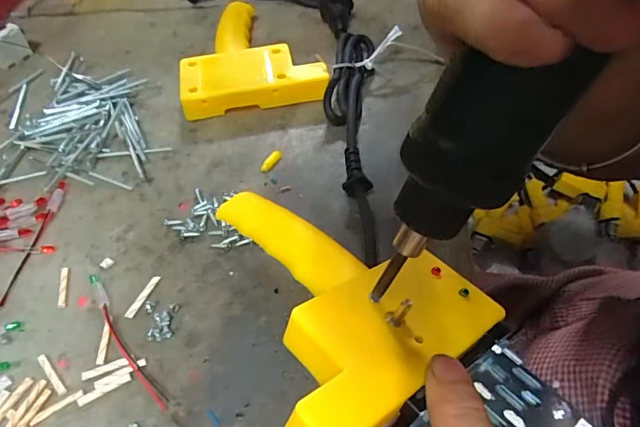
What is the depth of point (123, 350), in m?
0.255
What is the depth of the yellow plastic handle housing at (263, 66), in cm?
40.1
